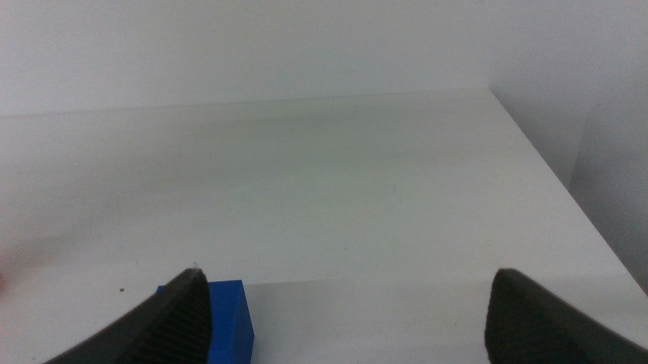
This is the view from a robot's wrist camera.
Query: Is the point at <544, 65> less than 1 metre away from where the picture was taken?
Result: yes
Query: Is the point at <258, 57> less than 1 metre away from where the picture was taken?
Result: yes
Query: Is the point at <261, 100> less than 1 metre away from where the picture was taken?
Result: yes
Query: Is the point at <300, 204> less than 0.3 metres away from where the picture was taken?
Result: no
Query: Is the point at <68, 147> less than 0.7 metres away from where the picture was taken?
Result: yes
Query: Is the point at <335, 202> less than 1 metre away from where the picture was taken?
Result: yes
